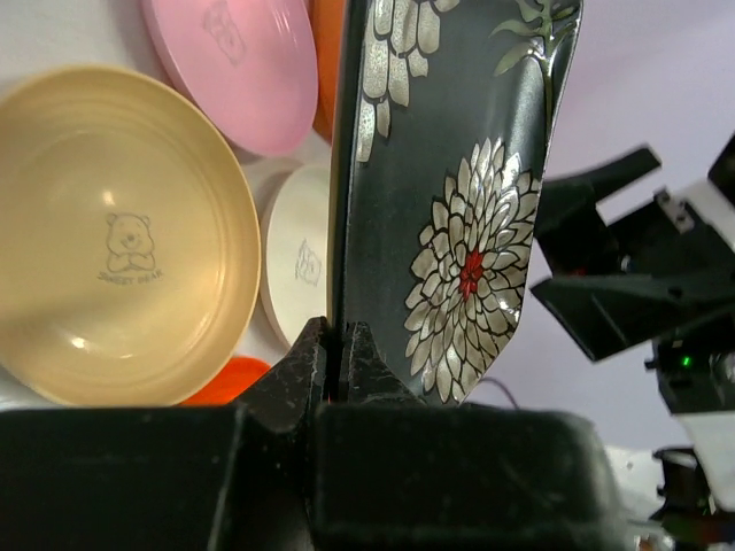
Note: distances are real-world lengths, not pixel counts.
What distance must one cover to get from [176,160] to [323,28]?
0.233 metres

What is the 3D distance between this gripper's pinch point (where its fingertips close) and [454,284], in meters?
0.087

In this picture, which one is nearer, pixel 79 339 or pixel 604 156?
pixel 79 339

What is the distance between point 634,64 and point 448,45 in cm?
72.8

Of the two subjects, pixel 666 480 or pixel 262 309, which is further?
pixel 666 480

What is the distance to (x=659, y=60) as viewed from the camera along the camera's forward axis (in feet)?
2.261

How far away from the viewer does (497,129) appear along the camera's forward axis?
203 millimetres

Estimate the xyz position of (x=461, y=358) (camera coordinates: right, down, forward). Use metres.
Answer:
(0.054, 0.042, 0.239)

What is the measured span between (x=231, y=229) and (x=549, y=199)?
23.9 centimetres

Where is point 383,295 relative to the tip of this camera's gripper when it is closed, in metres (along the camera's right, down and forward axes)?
(0.014, -0.011, 0.016)

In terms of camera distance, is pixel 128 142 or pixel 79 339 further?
pixel 128 142

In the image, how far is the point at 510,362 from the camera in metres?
0.881

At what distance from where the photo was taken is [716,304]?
248mm

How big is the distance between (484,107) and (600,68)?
2.255ft

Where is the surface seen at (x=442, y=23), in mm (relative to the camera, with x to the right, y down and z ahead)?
(28, -85, 149)

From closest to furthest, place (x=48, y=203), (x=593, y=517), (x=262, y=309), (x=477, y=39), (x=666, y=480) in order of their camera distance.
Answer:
(x=593, y=517) < (x=477, y=39) < (x=48, y=203) < (x=262, y=309) < (x=666, y=480)

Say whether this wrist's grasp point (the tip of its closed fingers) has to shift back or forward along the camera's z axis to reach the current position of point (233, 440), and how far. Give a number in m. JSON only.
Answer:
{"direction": "back", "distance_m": 0.111}

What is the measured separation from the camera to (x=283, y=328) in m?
0.403

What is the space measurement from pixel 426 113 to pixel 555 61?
0.101m

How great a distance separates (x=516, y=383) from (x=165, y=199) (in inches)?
30.63

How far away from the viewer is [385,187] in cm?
14.9

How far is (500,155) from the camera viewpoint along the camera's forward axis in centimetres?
21.2

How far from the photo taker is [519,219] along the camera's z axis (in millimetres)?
240

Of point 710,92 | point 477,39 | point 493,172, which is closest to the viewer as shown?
point 477,39

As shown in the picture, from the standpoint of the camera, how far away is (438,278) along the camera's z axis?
202 mm

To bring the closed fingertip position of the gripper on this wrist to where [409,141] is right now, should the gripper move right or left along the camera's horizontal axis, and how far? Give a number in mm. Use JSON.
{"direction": "right", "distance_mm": 23}

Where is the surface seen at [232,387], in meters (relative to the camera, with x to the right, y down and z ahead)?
(-0.098, 0.084, 0.350)
